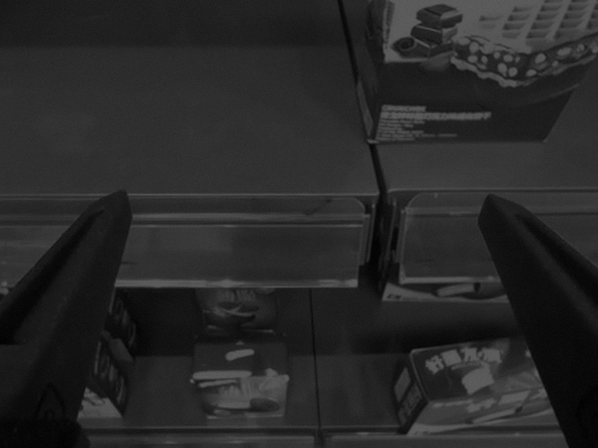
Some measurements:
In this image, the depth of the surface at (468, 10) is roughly 19 cm.
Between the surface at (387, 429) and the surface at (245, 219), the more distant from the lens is the surface at (387, 429).
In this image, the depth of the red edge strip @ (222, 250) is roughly 22 cm.
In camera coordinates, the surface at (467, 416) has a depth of 50 cm.
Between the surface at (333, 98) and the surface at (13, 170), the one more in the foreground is the surface at (13, 170).
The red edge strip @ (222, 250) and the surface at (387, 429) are 42 cm apart.
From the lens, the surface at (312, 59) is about 30 cm away.
